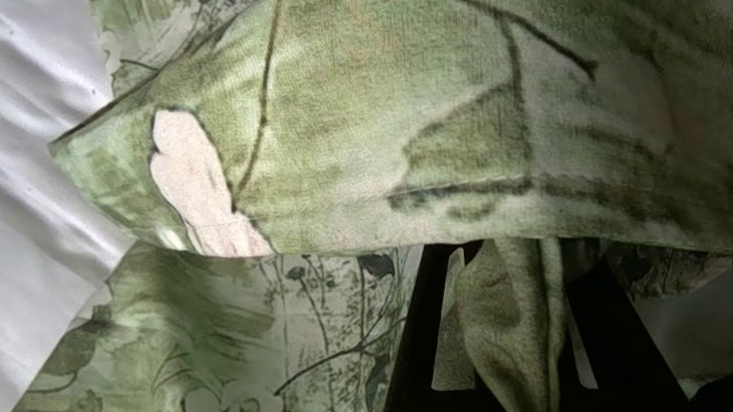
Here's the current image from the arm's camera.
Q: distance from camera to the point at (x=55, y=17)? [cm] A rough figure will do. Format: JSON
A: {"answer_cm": 40}
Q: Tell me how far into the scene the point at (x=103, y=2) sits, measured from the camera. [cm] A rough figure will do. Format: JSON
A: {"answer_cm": 39}
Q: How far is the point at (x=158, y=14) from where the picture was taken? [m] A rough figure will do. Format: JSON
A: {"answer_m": 0.39}
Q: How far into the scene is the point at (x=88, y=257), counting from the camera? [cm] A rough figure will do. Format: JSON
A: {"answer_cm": 34}
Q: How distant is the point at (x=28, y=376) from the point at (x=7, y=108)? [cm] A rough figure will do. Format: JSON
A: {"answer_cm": 15}
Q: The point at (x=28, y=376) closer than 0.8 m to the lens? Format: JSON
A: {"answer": true}
